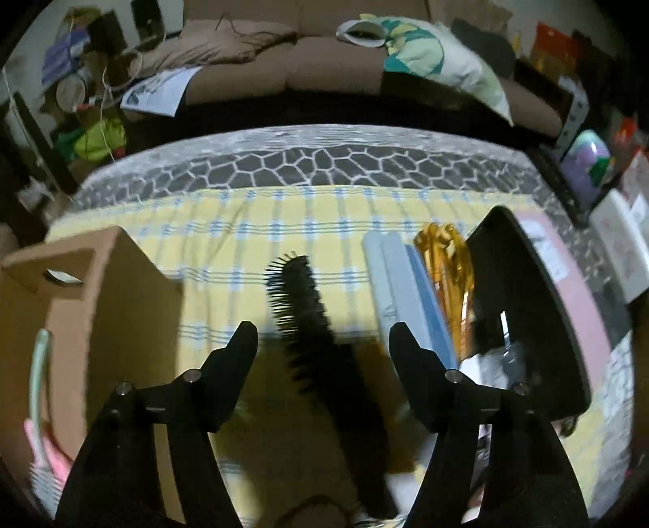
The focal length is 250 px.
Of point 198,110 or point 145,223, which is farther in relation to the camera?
point 198,110

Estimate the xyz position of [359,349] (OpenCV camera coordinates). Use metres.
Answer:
(0.025, 0.059, 0.160)

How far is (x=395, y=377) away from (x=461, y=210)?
18.0cm

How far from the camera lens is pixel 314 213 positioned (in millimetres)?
218

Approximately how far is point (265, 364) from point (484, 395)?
0.131 meters

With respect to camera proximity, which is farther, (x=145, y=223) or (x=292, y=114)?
(x=292, y=114)

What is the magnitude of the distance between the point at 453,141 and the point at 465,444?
0.382 meters

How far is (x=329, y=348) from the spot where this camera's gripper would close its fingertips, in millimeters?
28

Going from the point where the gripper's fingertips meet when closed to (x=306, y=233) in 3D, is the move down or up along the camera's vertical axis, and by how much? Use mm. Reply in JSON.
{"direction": "up", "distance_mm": 58}

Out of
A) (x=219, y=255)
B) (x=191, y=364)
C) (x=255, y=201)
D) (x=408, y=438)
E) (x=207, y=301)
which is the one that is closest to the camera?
(x=408, y=438)

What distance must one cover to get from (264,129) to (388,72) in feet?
1.688

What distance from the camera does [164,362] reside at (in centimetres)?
12.7

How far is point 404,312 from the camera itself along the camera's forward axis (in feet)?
0.514

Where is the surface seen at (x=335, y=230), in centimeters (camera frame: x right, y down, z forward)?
(1.1, -2.7, 20.9)

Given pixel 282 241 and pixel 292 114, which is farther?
pixel 292 114

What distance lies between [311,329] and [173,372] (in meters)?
0.100

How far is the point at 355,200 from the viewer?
22.7 centimetres

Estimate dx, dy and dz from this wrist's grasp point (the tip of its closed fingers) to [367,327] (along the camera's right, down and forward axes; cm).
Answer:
(3.1, 1.0, 3.7)

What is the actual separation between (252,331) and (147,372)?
0.076m

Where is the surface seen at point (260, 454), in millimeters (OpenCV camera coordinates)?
(-40, 122, 120)

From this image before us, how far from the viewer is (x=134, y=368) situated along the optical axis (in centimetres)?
9.4

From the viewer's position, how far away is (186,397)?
62 millimetres

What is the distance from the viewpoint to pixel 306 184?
0.241m

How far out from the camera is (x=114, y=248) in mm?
90

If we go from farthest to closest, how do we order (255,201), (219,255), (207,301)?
(255,201) → (219,255) → (207,301)

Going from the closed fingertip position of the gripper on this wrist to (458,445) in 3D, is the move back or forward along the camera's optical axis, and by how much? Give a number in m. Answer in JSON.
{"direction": "back", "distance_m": 0.086}

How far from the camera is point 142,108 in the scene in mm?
543
